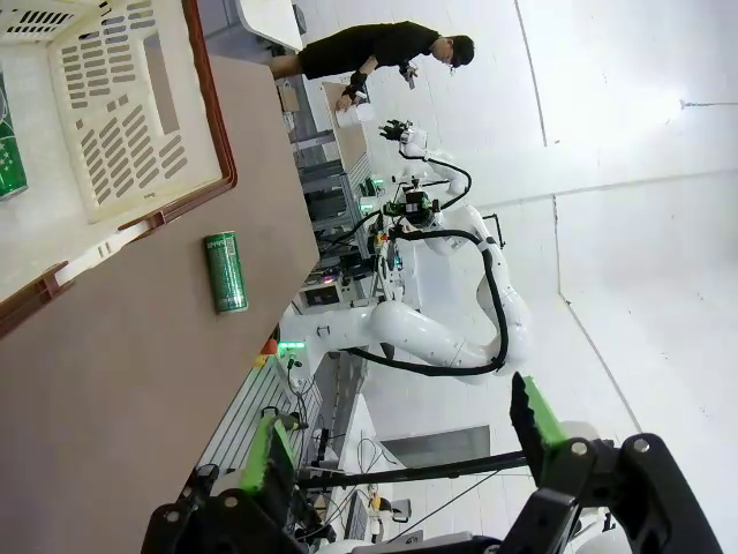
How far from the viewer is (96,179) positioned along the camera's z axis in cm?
38.6

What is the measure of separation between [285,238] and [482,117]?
3.314 m

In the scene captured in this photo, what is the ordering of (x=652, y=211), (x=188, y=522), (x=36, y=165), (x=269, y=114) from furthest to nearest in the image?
(x=652, y=211)
(x=269, y=114)
(x=36, y=165)
(x=188, y=522)

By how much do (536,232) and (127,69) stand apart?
4.239m

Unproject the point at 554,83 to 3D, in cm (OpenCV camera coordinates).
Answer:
(176.3, -190.3, 339.3)

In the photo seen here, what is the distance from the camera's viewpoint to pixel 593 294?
4.102 m

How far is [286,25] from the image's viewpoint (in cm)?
126.9

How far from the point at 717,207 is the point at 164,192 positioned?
519.9cm

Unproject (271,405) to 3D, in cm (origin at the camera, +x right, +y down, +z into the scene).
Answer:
(-26.1, 32.7, 107.0)

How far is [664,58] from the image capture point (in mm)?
2973

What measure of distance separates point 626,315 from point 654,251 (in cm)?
91.6

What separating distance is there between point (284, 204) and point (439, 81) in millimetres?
3212

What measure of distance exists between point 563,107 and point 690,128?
1.505m

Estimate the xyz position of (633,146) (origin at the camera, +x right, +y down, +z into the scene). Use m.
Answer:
(2.663, -1.384, 3.451)

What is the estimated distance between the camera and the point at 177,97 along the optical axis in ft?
1.127

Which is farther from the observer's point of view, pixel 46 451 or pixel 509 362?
pixel 509 362

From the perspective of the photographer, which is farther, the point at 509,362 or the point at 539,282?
the point at 539,282

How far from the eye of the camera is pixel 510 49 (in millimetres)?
3340

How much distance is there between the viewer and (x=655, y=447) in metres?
0.082

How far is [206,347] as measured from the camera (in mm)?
616

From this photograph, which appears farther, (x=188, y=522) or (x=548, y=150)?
(x=548, y=150)

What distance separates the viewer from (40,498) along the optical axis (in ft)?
0.872

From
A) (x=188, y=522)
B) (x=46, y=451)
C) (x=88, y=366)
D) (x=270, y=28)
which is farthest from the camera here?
(x=270, y=28)
